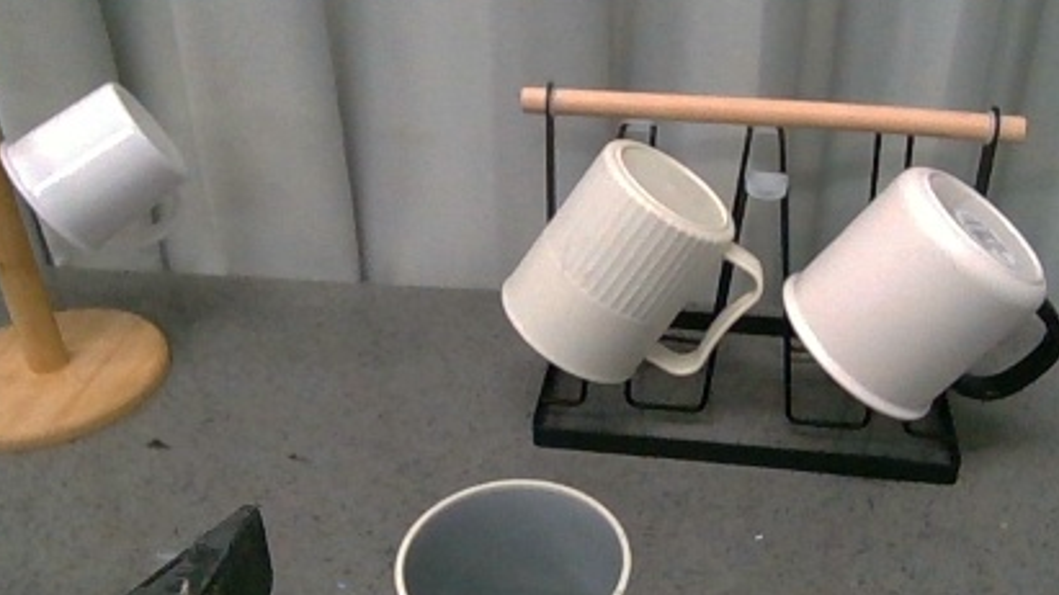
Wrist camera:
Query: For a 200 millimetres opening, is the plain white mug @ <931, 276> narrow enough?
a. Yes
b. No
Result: a
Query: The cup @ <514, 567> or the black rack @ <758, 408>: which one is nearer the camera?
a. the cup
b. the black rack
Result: a
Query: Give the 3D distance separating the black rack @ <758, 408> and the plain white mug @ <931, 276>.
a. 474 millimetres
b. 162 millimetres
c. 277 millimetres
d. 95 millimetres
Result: b
